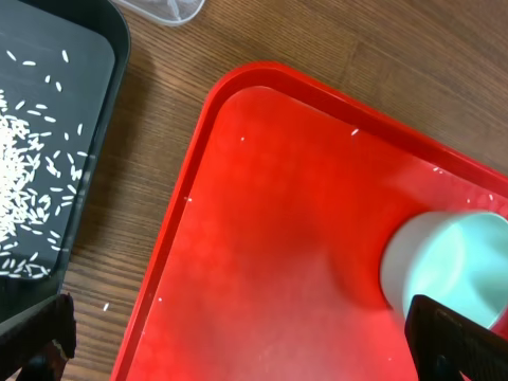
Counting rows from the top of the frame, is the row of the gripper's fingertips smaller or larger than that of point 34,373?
smaller
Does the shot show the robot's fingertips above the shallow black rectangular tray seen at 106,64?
no
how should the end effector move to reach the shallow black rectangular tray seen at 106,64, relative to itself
left by 86 mm, up by 50 mm, forward by 158 mm
